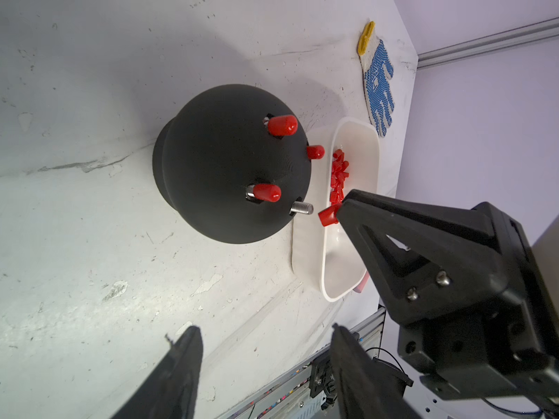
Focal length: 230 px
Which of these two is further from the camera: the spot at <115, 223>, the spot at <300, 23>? spot at <300, 23>
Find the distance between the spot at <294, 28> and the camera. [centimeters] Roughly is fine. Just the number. 31
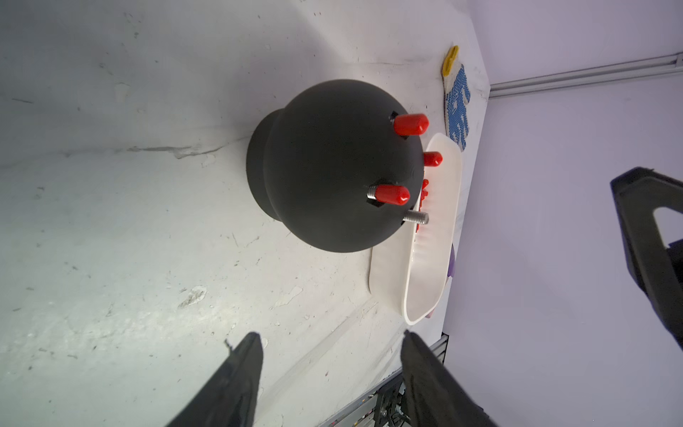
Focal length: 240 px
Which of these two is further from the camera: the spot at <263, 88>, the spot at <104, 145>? spot at <263, 88>
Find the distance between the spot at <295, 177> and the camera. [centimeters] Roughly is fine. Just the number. 14
